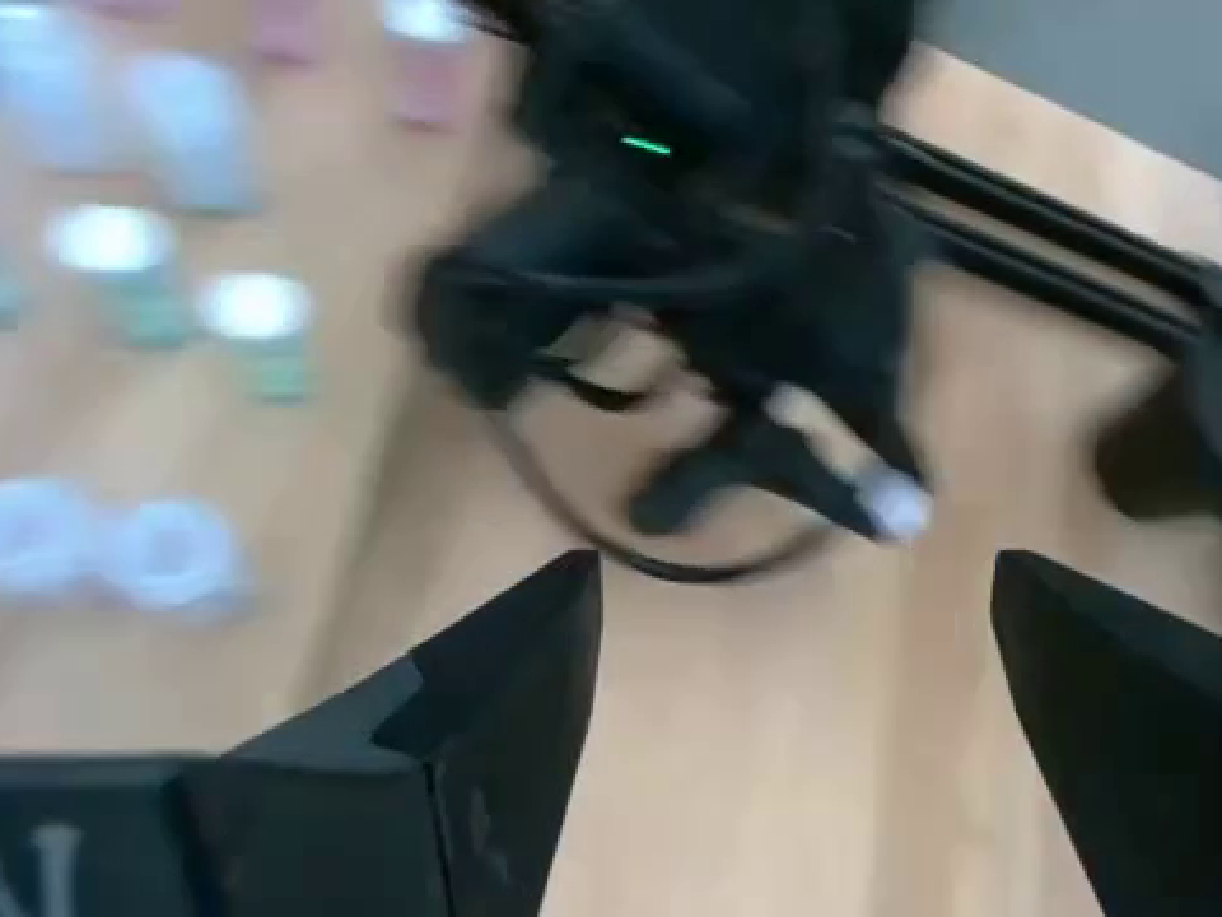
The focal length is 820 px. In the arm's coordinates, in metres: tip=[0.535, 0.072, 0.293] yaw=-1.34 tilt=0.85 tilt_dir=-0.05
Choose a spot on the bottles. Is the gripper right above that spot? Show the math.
Bottles: pixel (113, 255)
Spot straight below the gripper: (560, 760)
Error right in the image: about -0.177 m
Error up in the image: about 0.152 m
Image right, in the arm's axes = (cos(yaw), sin(yaw)) = (cos(-1.34), sin(-1.34)) = (0.229, -0.973)
Image up, in the arm's axes = (-sin(yaw), cos(yaw)) = (0.973, 0.229)
Move = error right * image right + error up * image up = -0.177 * (0.229, -0.973) + 0.152 * (0.973, 0.229) = (0.107, 0.207) m
Goal = tip + move = (0.535, 0.072) + (0.107, 0.207) = (0.642, 0.279) m
Distance to move = sqrt(0.107^2 + 0.207^2) = 0.233 m
Lined up (within 0.02 m)? 0.233 >= 0.02, so no
